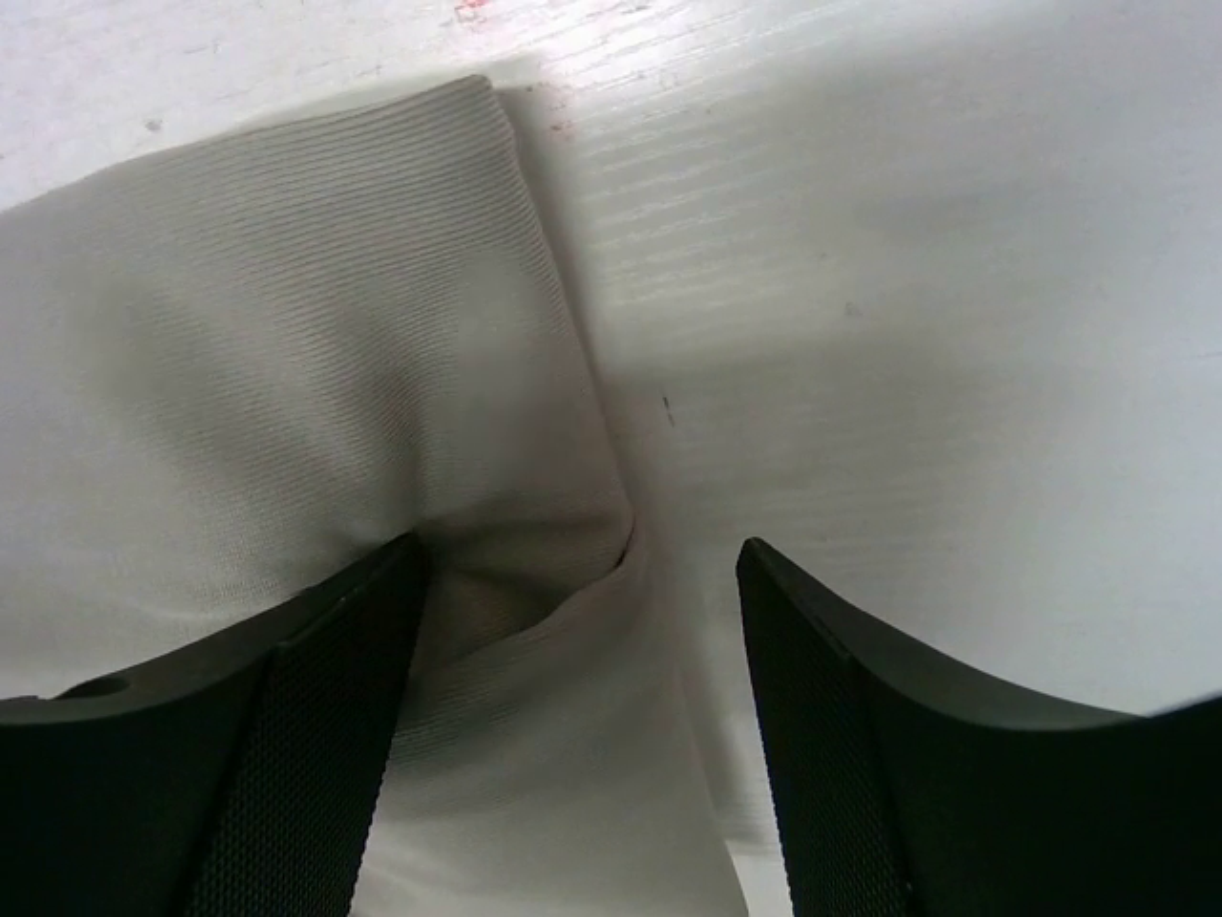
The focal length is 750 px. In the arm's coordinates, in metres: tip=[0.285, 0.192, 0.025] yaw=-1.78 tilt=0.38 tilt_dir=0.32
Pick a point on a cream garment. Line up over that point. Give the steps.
Cream garment: pixel (291, 348)
Where the gripper would land: (579, 553)
Gap right in the picture ~ -0.049 m
Gap up in the picture ~ 0.043 m
Picture right, in the arm's axes = (cos(yaw), sin(yaw)) = (cos(-1.78), sin(-1.78)) = (-0.208, -0.978)
Picture up, in the arm's axes = (-sin(yaw), cos(yaw)) = (0.978, -0.208)
Move = gap right * picture right + gap up * picture up = -0.049 * (-0.208, -0.978) + 0.043 * (0.978, -0.208) = (0.052, 0.039) m
New position = tip + move = (0.285, 0.192) + (0.052, 0.039) = (0.337, 0.231) m
Distance to move = sqrt(0.052**2 + 0.039**2) = 0.065 m
Lined up before the move (within 0.02 m)? 0.065 >= 0.02, so no
